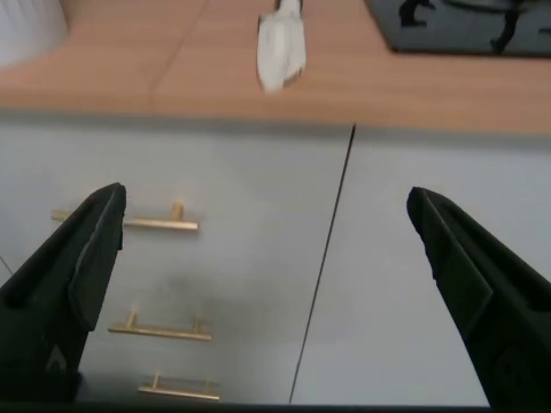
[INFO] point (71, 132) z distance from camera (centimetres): 31
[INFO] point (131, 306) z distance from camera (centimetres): 55
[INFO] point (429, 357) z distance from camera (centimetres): 68
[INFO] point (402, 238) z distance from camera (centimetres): 44
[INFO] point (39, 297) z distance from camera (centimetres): 8
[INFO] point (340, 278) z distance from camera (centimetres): 50
